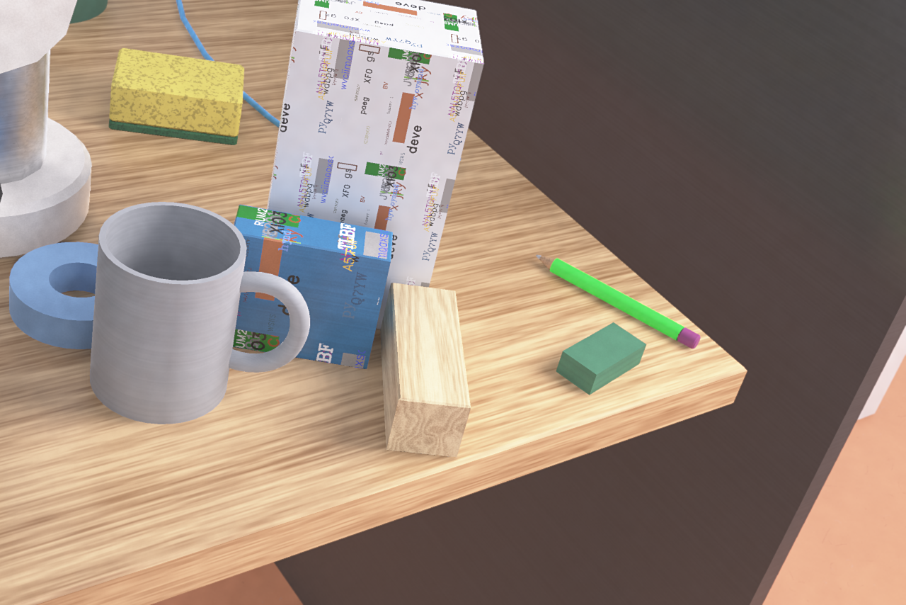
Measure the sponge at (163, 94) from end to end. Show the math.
True size ≈ 8.4 cm
Endpoints: (111, 88), (241, 105)
Size in the image = √((241 − 111)² + (105 − 88)²) = 131 px
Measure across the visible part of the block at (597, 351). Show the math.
True size ≈ 2.9 cm
Endpoints: (588, 336), (614, 379)
Size in the image = √((614 − 588)² + (379 − 336)²) = 50 px
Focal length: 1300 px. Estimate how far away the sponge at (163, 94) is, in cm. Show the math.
Distance from the camera = focal length × true size / size in the image = 1300 × 8.4 / 131 = 83.4 cm
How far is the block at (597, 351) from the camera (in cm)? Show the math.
Distance from the camera = focal length × true size / size in the image = 1300 × 2.9 / 50 = 75.4 cm
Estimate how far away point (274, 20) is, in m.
1.060
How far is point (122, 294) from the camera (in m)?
0.610
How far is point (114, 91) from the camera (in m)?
0.852
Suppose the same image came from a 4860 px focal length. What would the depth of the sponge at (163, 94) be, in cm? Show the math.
Distance from the camera = focal length × true size / size in the image = 4860 × 8.4 / 131 = 311.6 cm
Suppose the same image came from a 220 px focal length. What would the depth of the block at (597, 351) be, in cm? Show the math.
Distance from the camera = focal length × true size / size in the image = 220 × 2.9 / 50 = 12.8 cm
